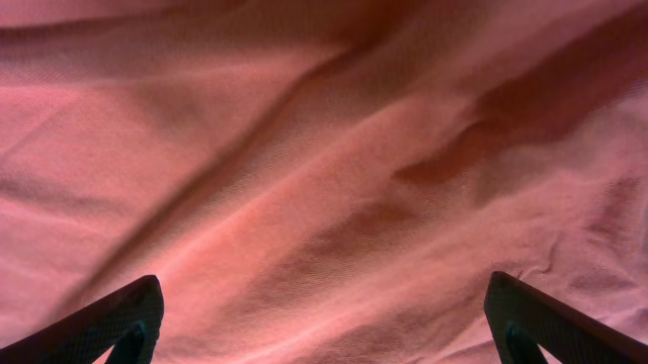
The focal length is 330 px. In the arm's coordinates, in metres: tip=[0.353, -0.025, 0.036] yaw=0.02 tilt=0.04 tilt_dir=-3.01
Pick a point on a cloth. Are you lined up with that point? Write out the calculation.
Cloth: at (316, 157)
Spot straight below the gripper: (326, 215)
Error right in the picture ≈ -0.004 m
Error up in the picture ≈ 0.026 m
Picture right, in the arm's axes = (cos(yaw), sin(yaw)) = (cos(0.02), sin(0.02)) = (1.000, 0.020)
Picture up, in the arm's axes = (-sin(yaw), cos(yaw)) = (-0.020, 1.000)
Move = error right * picture right + error up * picture up = -0.004 * (1.000, 0.020) + 0.026 * (-0.020, 1.000) = (-0.005, 0.026) m
New position = tip + move = (0.353, -0.025) + (-0.005, 0.026) = (0.348, 0.001) m
Length of the move = sqrt((-0.005)^2 + 0.026^2) = 0.026 m
Lined up (within 0.02 m)? 0.026 >= 0.02, so no
